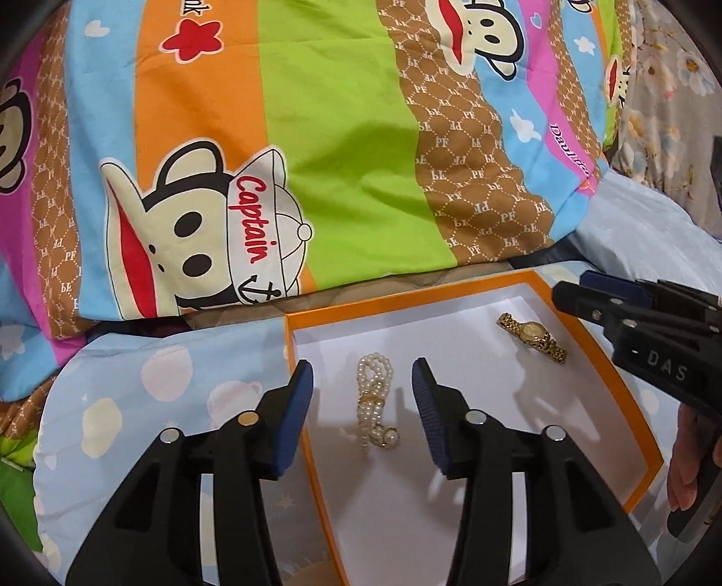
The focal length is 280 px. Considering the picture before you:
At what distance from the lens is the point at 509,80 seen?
29.1 centimetres

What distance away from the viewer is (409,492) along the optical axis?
0.385 feet

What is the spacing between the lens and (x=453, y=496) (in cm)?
11.3

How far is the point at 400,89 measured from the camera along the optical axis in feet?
0.785

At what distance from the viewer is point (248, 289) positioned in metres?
0.227

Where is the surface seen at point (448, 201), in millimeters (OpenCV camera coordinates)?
(92, -95, 270)

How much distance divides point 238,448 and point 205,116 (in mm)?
264

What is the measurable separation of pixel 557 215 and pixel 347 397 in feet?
1.050

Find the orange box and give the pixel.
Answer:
(600, 347)

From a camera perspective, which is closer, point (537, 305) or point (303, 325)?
point (303, 325)

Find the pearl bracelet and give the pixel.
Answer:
(373,406)

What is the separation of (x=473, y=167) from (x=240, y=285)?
28.2cm

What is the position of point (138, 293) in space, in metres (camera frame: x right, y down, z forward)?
(-0.216, 0.001, 0.206)

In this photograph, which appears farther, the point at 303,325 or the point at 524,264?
the point at 524,264

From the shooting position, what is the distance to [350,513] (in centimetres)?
10.9

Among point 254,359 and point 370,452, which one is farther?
point 254,359

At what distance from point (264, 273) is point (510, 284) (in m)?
0.212

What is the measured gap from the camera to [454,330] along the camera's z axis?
0.641ft

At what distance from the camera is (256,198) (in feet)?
0.777
